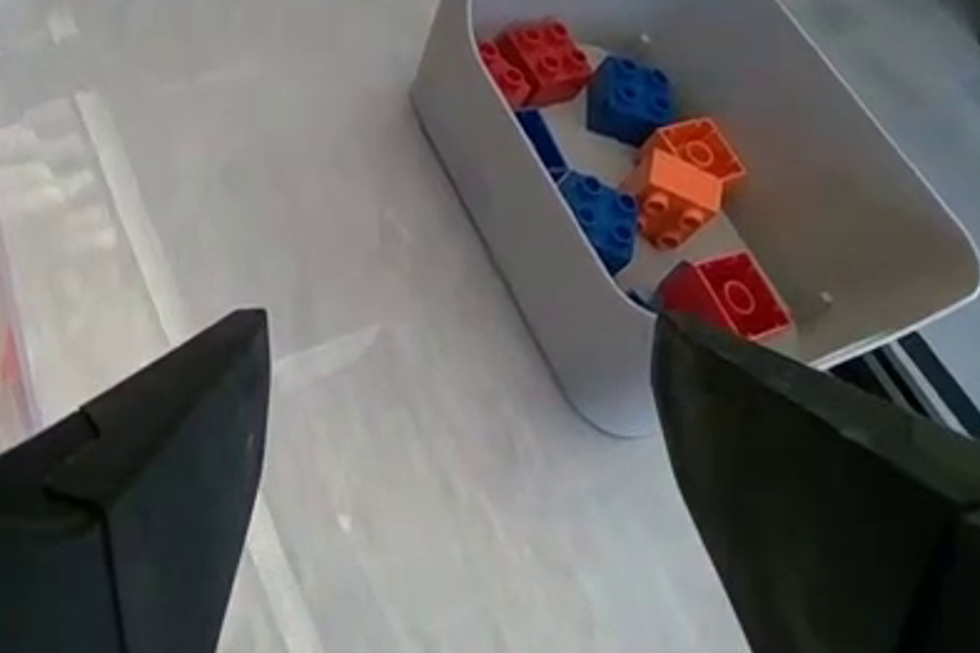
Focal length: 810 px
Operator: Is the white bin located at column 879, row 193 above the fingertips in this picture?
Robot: Yes.
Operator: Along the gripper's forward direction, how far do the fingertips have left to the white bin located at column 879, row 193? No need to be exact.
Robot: 196 millimetres.
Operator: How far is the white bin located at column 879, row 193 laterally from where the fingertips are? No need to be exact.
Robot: Right 180 millimetres.
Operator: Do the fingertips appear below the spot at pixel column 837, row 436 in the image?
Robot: No.
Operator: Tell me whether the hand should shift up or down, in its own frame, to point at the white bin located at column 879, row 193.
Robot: Down.
